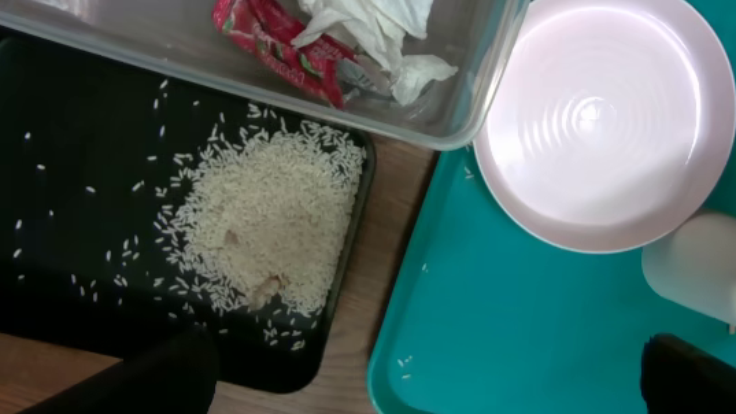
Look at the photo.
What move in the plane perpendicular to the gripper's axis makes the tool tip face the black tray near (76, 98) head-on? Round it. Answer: Approximately 24 centimetres left and 0 centimetres up.
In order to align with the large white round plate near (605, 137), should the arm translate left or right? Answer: Right, that's it.
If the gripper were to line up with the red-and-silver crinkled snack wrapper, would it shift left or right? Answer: Left.
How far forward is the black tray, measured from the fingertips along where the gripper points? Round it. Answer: 22 centimetres more.
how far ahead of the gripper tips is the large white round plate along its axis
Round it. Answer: That'd be 24 centimetres.
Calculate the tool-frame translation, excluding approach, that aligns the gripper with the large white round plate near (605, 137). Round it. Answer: The in-plane displacement from the gripper axis to the large white round plate near (605, 137) amounts to 12 centimetres right and 3 centimetres down.
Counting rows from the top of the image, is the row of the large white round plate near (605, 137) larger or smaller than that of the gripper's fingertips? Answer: The row number is smaller for the large white round plate near (605, 137).
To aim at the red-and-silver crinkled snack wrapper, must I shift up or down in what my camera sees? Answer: It has to go up to point at the red-and-silver crinkled snack wrapper.
